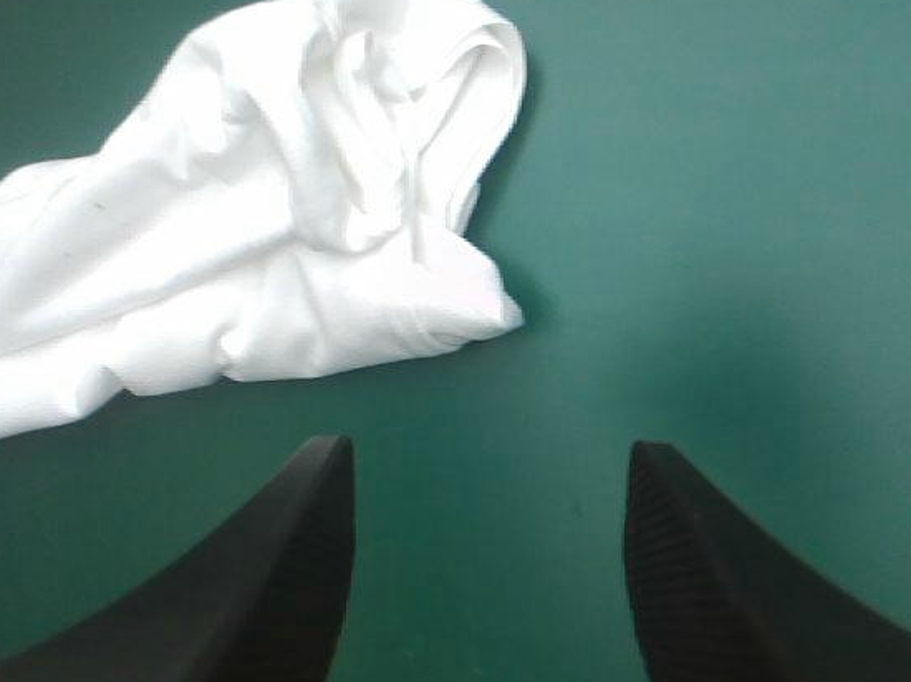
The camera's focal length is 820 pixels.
Q: What forward advance puts the fingertips level with the T-shirt near (252, 240)? In cm, please. Roughly is fine. Leave out the unit.
A: 19
Q: From the jaws, how far left or right is the T-shirt near (252, 240)? In cm, please. Roughly is fine.
A: left 9
